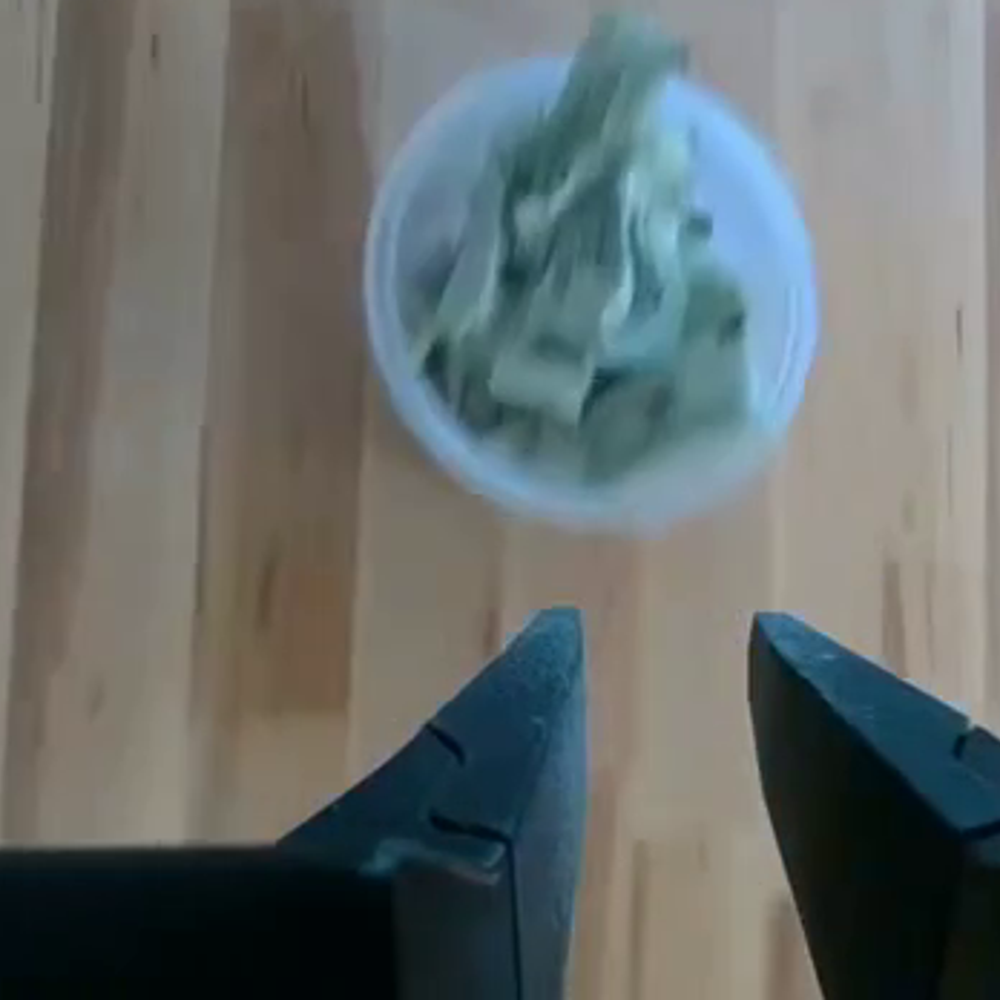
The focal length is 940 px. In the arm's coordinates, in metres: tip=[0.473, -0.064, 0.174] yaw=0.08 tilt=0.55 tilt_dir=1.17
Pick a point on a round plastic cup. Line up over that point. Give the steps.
Round plastic cup: at (685, 481)
Spot straight below the gripper: (453, 615)
Gap right in the picture ≈ 0.041 m
Gap up in the picture ≈ 0.032 m
Picture right, in the arm's axes = (cos(yaw), sin(yaw)) = (cos(0.08), sin(0.08)) = (0.997, 0.080)
Picture up, in the arm's axes = (-sin(yaw), cos(yaw)) = (-0.080, 0.997)
Move = gap right * picture right + gap up * picture up = 0.041 * (0.997, 0.080) + 0.032 * (-0.080, 0.997) = (0.038, 0.035) m
Goal = tip + move = (0.473, -0.064) + (0.038, 0.035) = (0.511, -0.029) m
Length of the move = sqrt(0.038^2 + 0.035^2) = 0.052 m
Lined up to begin with (within 0.02 m)? 0.052 >= 0.02, so no
